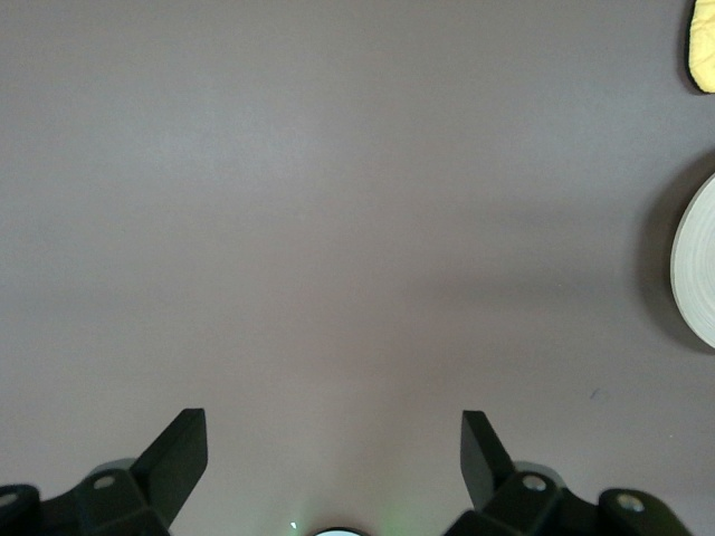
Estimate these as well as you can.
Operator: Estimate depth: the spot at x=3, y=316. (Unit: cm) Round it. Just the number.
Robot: 65
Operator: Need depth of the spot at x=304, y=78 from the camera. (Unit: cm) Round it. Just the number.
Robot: 55
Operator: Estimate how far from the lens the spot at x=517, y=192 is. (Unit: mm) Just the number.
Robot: 576
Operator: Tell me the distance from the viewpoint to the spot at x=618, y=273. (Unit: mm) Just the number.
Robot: 595
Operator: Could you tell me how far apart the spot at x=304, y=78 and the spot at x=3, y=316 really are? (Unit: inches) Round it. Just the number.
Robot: 22
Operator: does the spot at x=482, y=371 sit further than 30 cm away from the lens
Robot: Yes.
